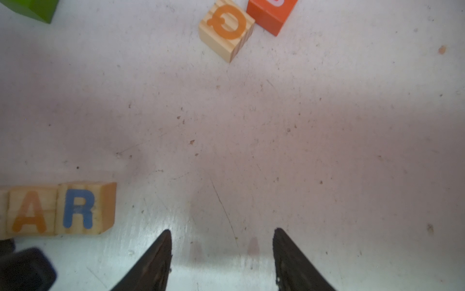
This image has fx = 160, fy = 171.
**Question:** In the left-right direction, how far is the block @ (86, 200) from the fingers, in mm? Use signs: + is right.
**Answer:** -94

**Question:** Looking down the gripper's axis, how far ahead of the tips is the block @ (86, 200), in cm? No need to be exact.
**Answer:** 2

